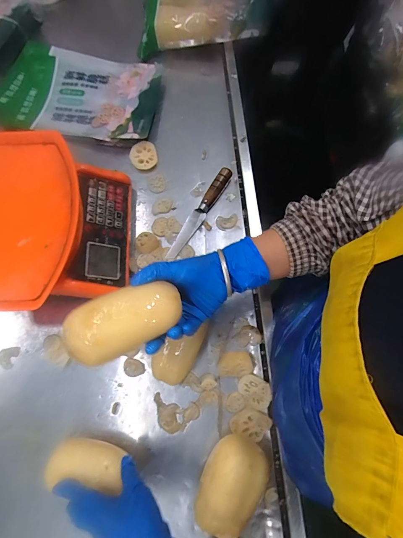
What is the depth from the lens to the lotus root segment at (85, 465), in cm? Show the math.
Edges: (44, 468), (121, 468)
Physical size parallel to the image plane ≈ 10.8 cm
Size in the image = 121 - 44 = 77 px
Focal length ≈ 290 px
Depth = focal length · physical size / size in the image = 290 · 10.8 / 77 = 40.7 cm
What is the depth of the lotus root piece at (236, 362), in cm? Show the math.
Edges: (217, 364), (254, 365)
Physical size parallel to the image plane ≈ 5.8 cm
Size in the image = √((254 - 217)² + (365 - 364)²) = 37 px
Depth = focal length · physical size / size in the image = 290 · 5.8 / 37 = 45.5 cm
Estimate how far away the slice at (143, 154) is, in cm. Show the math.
Edges: (143, 140), (143, 171)
Physical size parallel to the image plane ≈ 6.1 cm
Size in the image = 171 - 140 = 31 px
Depth = focal length · physical size / size in the image = 290 · 6.1 / 31 = 57.1 cm
